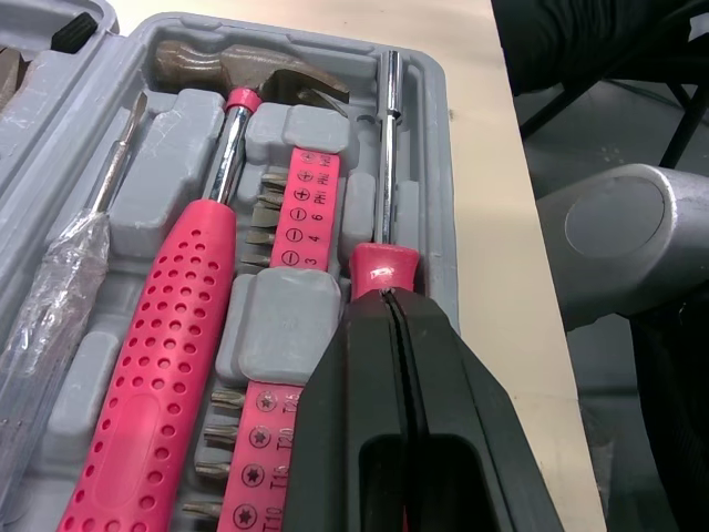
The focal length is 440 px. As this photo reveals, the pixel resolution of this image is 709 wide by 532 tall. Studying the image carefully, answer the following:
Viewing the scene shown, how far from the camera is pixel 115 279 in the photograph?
0.379 ft

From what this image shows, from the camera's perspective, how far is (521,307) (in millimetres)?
131

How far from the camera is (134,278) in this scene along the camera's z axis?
116mm

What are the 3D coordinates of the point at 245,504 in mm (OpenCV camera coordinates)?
(-20, 47, 84)

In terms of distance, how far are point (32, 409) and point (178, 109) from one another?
0.318 ft

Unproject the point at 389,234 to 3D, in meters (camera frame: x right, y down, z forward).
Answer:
(0.012, -0.009, 0.122)

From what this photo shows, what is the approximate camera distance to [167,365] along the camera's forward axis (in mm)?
99

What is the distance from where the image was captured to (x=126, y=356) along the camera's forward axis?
9.9 cm

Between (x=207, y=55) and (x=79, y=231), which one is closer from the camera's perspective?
(x=79, y=231)

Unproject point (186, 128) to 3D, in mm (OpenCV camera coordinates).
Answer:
(-51, -44, 138)

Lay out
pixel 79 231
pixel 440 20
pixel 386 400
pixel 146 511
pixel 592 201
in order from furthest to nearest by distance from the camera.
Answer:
1. pixel 592 201
2. pixel 440 20
3. pixel 79 231
4. pixel 146 511
5. pixel 386 400

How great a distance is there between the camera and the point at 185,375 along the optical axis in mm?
98

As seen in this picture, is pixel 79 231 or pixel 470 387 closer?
pixel 470 387

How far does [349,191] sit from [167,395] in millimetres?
75

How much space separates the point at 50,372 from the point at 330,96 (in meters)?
0.124

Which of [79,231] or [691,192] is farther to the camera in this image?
[691,192]

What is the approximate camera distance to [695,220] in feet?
0.749

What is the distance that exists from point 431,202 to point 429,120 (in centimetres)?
3.9

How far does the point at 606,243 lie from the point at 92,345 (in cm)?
26.5

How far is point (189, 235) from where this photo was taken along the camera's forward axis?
0.380 feet

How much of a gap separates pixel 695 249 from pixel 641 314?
0.050 metres

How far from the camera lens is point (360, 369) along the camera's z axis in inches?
2.59

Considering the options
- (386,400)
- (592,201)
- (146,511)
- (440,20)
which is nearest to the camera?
(386,400)
